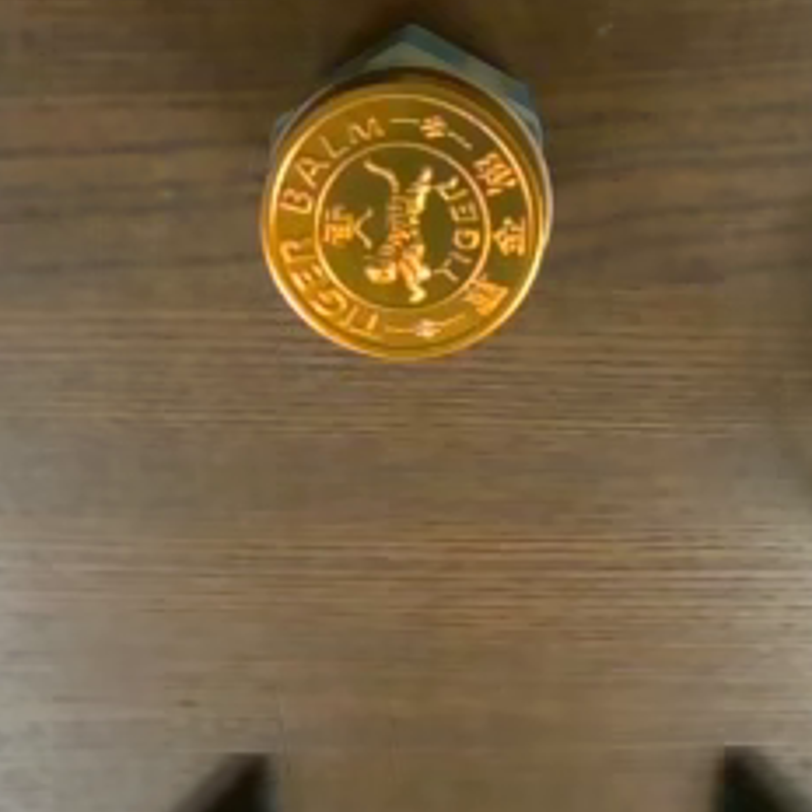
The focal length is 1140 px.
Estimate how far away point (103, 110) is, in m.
0.20
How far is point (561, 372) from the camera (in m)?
0.22
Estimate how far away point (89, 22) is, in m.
0.19
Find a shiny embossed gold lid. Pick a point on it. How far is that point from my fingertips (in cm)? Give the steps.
Where the fingertips would meet: pixel (492, 810), depth: about 9.5 cm
Shiny embossed gold lid: pixel (404, 211), depth: about 15.1 cm
Ahead = object depth - fingertip depth = 15.1 - 9.5 = 5.6 cm
Right of the fingertips: about -1.2 cm
Down from the fingertips: about -6.0 cm
Straight-line distance = sqrt(ahead^2 + right^2 + down^2) = sqrt(5.6^2 + (-1.2)^2 + (-6.0)^2) = 8.3 cm
